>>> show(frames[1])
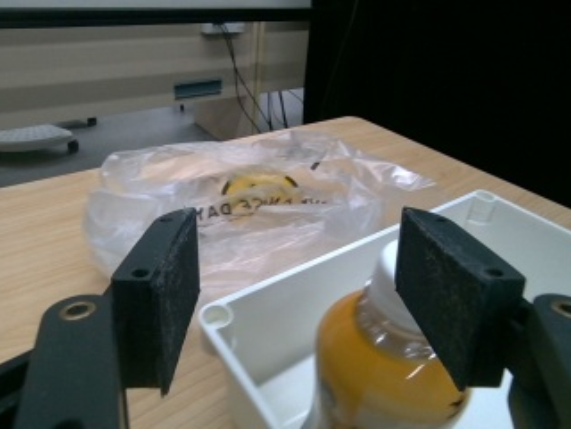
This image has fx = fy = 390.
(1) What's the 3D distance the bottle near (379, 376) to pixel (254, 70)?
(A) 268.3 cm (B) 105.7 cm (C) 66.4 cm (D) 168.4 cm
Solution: (D)
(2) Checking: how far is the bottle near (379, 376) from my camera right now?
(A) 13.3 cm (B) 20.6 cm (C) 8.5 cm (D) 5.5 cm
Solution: (A)
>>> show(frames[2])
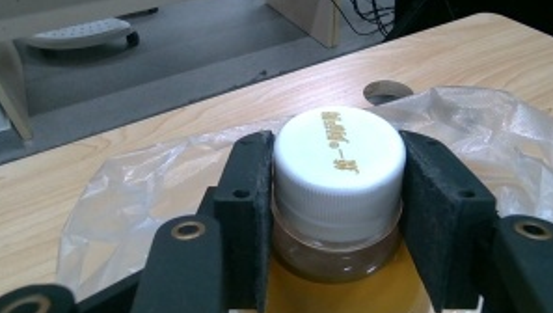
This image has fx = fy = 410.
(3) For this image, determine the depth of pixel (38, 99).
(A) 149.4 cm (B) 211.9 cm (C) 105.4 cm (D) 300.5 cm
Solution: (A)
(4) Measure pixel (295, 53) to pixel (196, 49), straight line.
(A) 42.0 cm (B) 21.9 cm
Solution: (A)
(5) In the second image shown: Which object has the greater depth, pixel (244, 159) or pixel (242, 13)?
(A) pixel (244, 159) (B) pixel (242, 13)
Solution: (B)
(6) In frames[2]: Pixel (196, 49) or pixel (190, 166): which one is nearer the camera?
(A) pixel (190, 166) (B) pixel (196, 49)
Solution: (A)
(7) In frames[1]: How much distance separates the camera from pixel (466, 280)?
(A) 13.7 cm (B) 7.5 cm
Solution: (B)
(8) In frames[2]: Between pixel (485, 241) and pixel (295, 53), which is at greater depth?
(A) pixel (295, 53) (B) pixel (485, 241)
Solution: (A)
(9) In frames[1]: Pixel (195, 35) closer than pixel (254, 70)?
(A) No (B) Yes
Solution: (B)
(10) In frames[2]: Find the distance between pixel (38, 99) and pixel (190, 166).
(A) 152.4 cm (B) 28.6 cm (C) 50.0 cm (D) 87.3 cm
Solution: (A)
